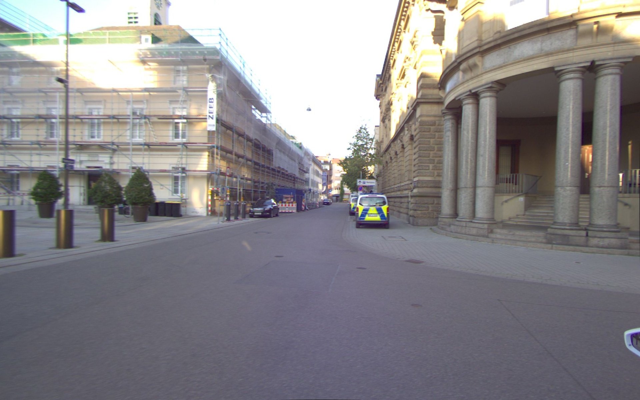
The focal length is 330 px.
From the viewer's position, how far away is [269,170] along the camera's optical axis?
156 ft

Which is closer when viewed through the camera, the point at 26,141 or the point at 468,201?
the point at 468,201

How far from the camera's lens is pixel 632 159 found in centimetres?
1632

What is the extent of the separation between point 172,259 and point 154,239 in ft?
12.8

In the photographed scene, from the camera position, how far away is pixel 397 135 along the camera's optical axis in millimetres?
27092

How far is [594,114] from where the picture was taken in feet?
35.2

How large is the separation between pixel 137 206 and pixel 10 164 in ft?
59.0

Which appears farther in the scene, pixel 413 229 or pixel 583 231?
pixel 413 229

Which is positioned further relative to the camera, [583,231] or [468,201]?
[468,201]

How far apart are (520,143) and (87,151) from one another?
3140 cm

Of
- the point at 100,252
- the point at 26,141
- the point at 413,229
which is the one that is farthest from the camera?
the point at 26,141

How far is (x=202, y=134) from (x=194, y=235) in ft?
51.6

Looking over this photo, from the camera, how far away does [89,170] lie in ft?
87.4

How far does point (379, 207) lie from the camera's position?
1797 cm

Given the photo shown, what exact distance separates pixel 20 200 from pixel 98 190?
14331 mm

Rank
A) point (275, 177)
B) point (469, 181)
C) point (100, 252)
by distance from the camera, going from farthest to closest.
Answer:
point (275, 177) > point (469, 181) > point (100, 252)

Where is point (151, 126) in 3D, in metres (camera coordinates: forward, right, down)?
(25.96, -13.56, -5.80)

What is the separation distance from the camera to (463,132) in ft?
46.0

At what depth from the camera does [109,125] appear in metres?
26.2

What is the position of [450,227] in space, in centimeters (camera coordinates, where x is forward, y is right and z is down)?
(1456, 569, 107)

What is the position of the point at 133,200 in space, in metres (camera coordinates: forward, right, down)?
(19.11, -11.03, -0.11)

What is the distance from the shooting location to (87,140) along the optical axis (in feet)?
83.8

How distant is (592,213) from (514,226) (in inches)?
100
